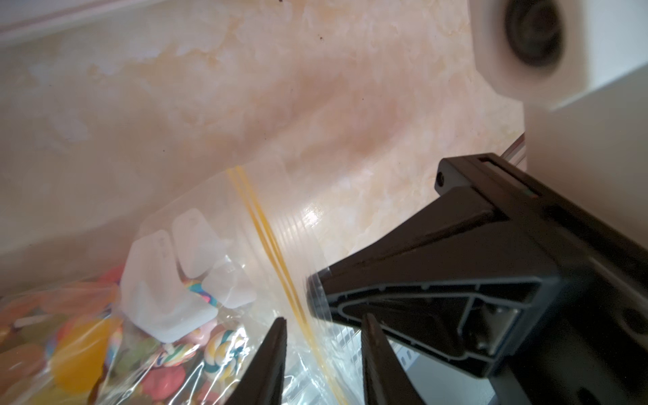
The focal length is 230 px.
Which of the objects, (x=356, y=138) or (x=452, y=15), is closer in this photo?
(x=356, y=138)

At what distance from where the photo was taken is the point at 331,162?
0.205 metres

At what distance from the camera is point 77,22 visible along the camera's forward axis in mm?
119

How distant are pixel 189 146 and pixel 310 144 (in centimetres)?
9.0

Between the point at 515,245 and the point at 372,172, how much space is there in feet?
0.510

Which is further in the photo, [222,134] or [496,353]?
[222,134]

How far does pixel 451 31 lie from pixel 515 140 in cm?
20.6

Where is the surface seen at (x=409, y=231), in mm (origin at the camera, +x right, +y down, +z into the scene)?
(38, 13, 94)

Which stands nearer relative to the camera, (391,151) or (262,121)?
(262,121)

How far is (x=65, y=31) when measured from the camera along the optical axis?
119 millimetres

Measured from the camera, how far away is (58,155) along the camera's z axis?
0.409 ft

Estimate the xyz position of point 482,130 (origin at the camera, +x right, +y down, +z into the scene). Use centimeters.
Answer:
(22.2, -8.7, 30.7)

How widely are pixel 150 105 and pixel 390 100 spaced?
0.653 feet

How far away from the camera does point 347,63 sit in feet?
0.651

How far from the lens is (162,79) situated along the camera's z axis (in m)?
0.141

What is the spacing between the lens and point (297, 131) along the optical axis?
186 millimetres

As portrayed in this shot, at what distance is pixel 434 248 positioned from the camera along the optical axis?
0.086 meters
